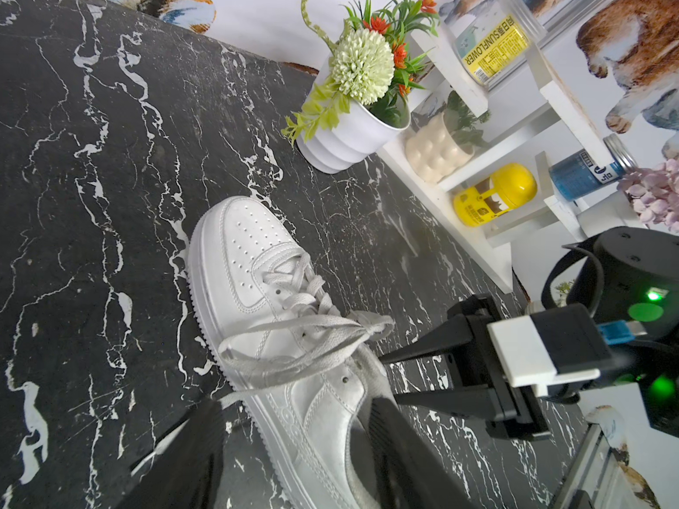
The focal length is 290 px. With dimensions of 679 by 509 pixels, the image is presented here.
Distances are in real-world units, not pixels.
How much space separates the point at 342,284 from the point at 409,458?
0.967 feet

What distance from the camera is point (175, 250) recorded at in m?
0.247

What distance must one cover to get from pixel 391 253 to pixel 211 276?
0.292m

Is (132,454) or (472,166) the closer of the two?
(132,454)

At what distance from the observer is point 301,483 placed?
20.6 centimetres

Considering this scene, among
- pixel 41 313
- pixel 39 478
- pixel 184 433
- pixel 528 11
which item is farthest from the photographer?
pixel 528 11

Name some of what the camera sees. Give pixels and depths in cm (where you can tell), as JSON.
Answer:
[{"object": "clear jar", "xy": [492, 43]}, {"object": "white block", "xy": [524, 351]}, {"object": "white shelf", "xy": [473, 247], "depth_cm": 61.3}]

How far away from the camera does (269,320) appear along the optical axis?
0.718 feet

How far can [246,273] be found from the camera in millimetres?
228

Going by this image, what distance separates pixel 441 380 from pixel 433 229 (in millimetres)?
251

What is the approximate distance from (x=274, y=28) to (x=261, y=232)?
1.204 ft

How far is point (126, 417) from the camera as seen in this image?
18.6cm

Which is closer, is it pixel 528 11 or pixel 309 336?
pixel 309 336

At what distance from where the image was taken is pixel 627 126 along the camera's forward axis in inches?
24.69

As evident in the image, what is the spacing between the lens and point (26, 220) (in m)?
0.184

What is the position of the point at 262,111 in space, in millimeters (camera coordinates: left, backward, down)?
(109, -390, -186)

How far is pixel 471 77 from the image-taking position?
472mm

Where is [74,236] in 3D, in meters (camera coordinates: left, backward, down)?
(0.206, -0.200, -0.013)
